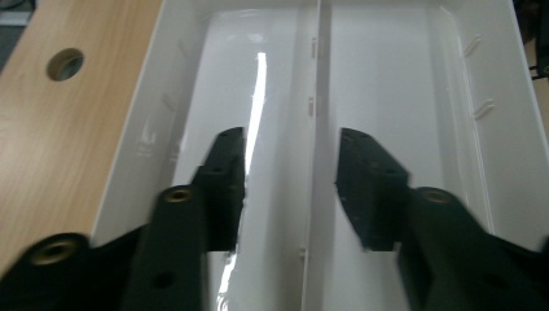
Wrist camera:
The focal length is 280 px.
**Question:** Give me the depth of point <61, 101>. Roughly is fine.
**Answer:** 0.32 m

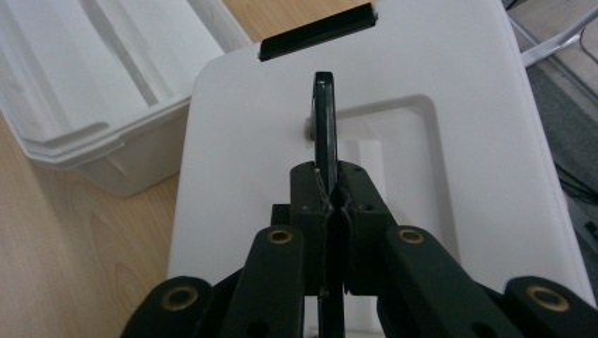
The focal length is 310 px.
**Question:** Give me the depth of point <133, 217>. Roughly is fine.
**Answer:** 0.31 m

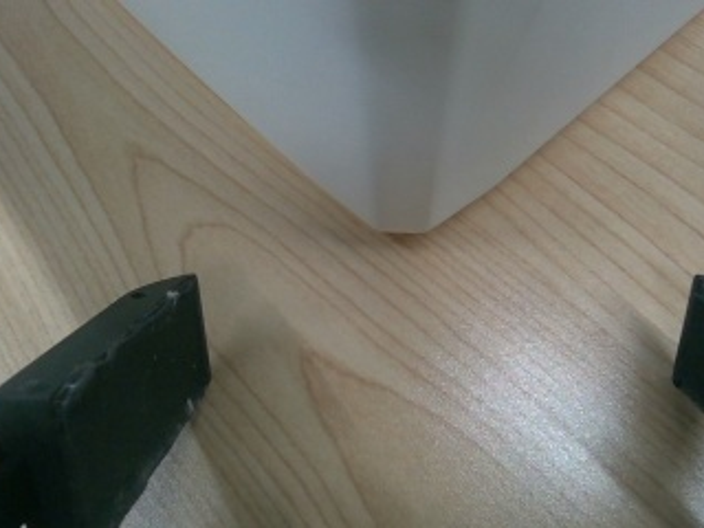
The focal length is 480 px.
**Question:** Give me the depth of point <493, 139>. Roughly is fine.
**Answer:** 0.08 m

